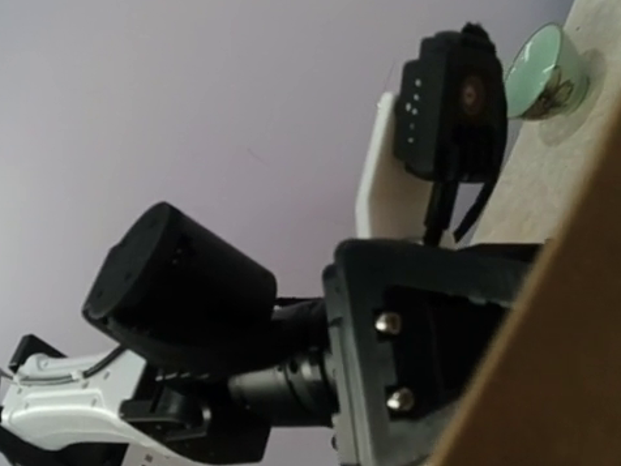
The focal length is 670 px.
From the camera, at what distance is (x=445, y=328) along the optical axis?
18.8cm

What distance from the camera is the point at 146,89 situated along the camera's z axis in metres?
0.813

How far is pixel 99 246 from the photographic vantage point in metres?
0.831

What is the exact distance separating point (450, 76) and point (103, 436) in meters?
0.305

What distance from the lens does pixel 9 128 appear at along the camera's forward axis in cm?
79.3

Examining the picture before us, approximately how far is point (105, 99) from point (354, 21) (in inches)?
13.19

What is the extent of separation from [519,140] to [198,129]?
0.408m

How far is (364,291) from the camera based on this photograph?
0.603 ft

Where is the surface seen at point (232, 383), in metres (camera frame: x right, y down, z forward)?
(-0.035, 0.067, 0.294)

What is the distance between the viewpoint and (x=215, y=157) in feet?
2.748

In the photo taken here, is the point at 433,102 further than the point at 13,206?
No

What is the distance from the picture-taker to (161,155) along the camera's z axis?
0.827 meters

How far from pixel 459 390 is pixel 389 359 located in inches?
0.96

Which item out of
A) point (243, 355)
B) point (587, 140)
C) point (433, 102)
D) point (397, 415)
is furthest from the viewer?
point (587, 140)

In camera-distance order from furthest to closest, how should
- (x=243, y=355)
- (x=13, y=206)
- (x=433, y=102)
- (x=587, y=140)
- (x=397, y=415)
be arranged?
(x=13, y=206) → (x=587, y=140) → (x=243, y=355) → (x=433, y=102) → (x=397, y=415)

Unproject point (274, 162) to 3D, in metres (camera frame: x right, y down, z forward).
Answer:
(-0.046, -0.090, 0.849)

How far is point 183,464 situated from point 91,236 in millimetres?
367

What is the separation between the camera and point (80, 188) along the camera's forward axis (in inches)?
32.21

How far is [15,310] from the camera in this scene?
82.9cm

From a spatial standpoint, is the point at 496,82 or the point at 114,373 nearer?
the point at 496,82

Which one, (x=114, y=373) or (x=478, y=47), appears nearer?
(x=478, y=47)

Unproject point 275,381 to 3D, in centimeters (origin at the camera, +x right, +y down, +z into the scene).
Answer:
(-1.4, 6.2, 27.5)

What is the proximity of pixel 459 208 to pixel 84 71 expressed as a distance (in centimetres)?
52.0
